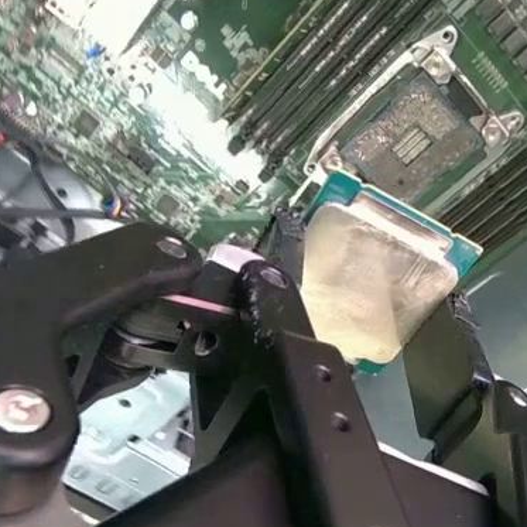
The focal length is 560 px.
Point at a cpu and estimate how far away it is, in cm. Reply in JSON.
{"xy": [373, 271], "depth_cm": 14.5}
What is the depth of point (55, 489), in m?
0.065
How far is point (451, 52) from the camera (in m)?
0.272
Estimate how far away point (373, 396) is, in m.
0.355
